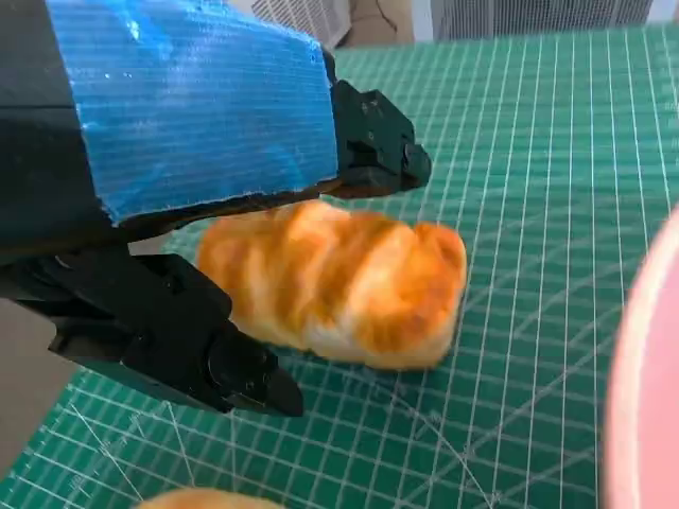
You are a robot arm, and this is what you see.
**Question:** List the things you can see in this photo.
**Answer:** A black gripper with blue tape, a browned bread loaf, part of another tan item at the bottom edge, a pink object at the right, a green gridded mat and some vented grey panels behind it.

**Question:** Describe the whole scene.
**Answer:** A black gripper patched with blue tape reaches in from the left, with its jaws open around a golden-brown, ridged loaf that may be a toy. The loaf rests on a green mat printed with white grid lines, with a pink curved object at the right edge and a bit of something tan at the bottom. Pale surfaces with vents or grilles are visible beyond the mat.

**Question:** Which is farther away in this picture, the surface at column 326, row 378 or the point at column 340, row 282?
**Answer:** the surface at column 326, row 378

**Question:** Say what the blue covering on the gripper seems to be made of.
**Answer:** Shiny adhesive tape

